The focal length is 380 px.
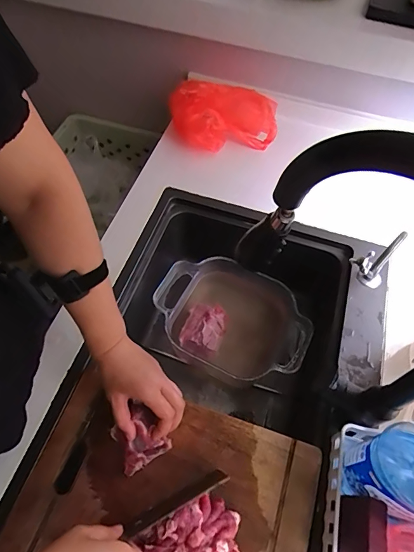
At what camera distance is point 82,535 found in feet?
1.29

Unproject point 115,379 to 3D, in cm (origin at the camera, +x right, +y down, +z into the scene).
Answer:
(-11.7, 13.3, 48.8)

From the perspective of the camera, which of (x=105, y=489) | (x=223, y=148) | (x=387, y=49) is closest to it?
(x=105, y=489)

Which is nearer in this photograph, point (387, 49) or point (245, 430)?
point (245, 430)

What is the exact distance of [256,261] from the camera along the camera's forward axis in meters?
0.79

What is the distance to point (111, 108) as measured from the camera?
111.8 centimetres

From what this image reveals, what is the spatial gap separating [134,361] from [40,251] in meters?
0.18

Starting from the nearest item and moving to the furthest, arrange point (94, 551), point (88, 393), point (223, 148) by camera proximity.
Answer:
1. point (94, 551)
2. point (88, 393)
3. point (223, 148)

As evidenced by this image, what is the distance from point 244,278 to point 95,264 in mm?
432

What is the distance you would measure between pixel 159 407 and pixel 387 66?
29.01 inches

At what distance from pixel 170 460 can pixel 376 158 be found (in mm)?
462

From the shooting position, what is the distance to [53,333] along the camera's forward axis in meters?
0.60

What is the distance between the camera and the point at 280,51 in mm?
773

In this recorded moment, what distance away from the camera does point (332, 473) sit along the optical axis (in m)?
0.50

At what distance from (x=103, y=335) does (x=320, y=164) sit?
326 mm

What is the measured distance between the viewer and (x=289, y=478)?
0.52 metres

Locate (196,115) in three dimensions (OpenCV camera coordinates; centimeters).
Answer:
(-2.2, -33.6, 79.9)

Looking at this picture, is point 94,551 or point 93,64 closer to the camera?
point 94,551

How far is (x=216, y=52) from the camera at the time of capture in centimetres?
83.4

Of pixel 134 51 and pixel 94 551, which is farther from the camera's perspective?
pixel 134 51

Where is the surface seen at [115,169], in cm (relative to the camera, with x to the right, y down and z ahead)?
(-28.6, -33.4, 119.1)

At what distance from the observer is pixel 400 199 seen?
649mm

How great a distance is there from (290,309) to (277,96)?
1.612 ft
